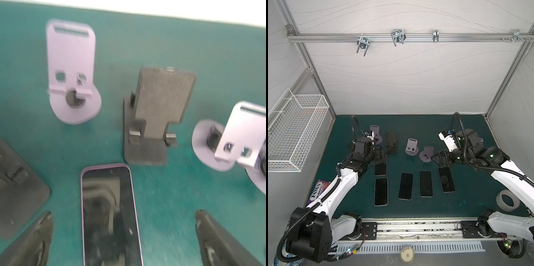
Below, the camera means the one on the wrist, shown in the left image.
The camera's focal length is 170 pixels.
- Calculate the end-effector-frame translation, excluding approach, that aligns the gripper with the pink-rimmed phone located at [109, 231]. Report lengths in cm.
= left: 1.6 / down: 13.2
